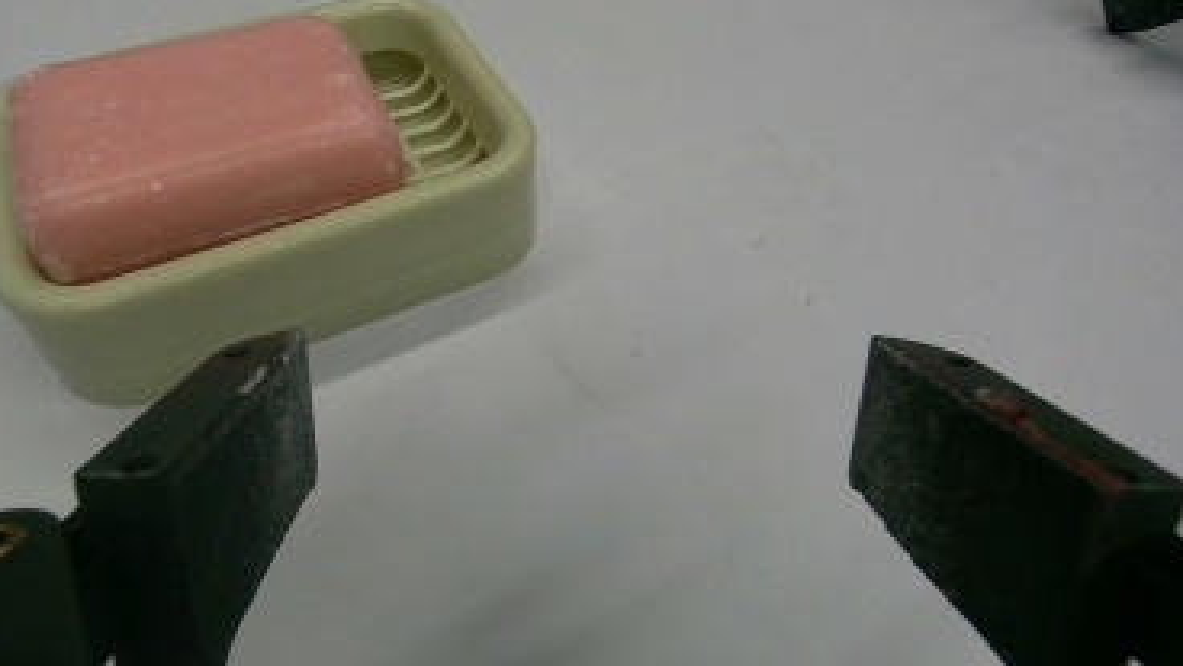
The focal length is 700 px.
the pink soap bar end-to-end length: 7.3 centimetres.
the soap dish depth estimate: 15.5 centimetres.
real distance the pink soap bar at (x=200, y=139) to the soap dish at (x=352, y=265): 3.9 centimetres.
